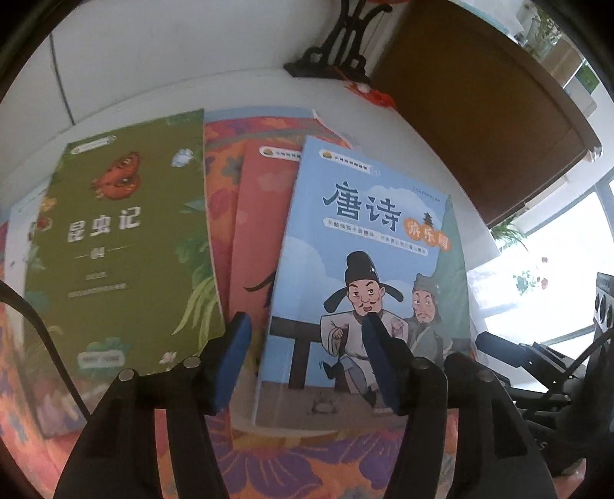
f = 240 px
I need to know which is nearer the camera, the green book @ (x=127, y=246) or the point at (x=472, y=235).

green book @ (x=127, y=246)

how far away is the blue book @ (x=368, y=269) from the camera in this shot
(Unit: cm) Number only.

15.0

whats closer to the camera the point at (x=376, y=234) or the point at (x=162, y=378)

point at (x=162, y=378)

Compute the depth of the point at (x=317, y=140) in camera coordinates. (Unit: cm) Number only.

18.7

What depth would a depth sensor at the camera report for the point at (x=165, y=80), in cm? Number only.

20.2

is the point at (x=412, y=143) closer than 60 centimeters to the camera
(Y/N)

Y

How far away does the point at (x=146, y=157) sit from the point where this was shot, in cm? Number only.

14.5

